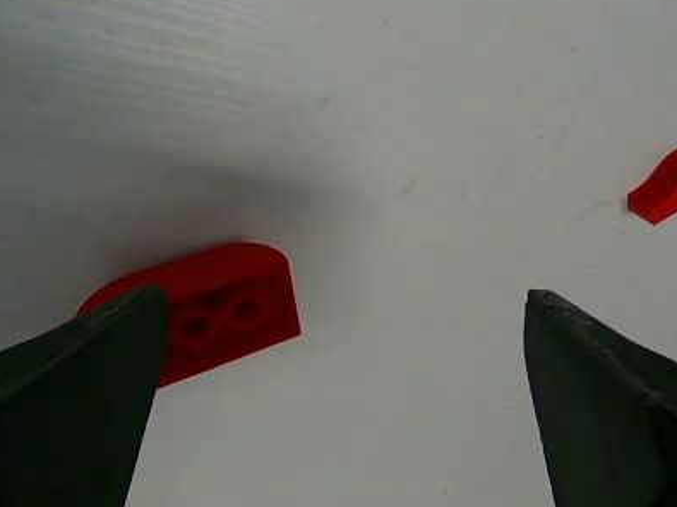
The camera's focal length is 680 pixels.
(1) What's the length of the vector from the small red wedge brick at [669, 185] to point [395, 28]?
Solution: approx. 0.155 metres
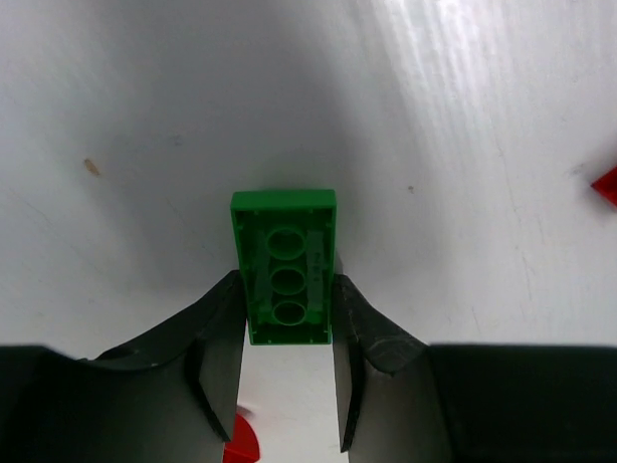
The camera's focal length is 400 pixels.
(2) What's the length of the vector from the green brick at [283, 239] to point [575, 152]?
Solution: approx. 0.096 metres
